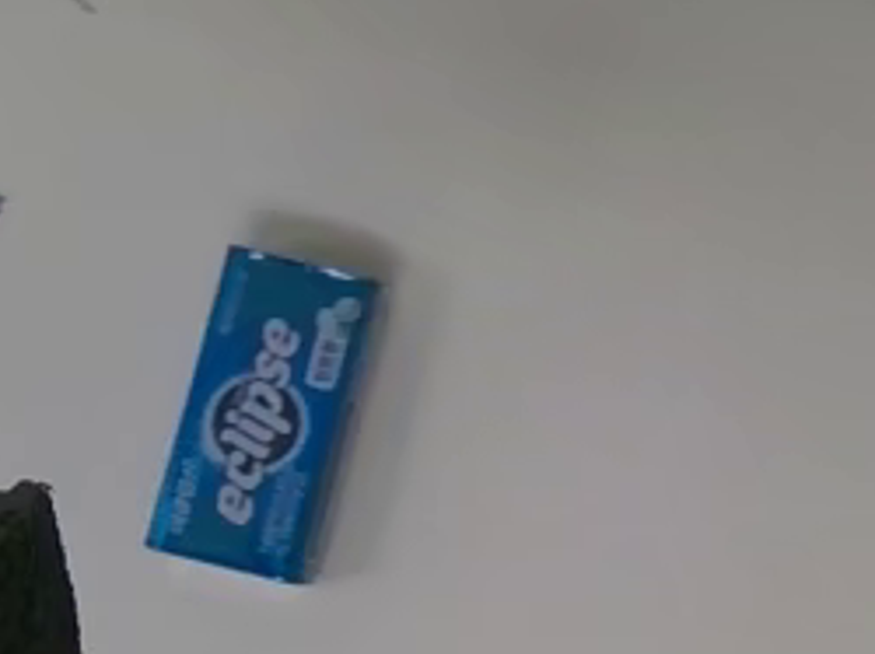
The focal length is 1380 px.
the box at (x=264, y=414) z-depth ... 0.332 m
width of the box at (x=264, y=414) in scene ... 0.039 m
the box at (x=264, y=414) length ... 0.076 m
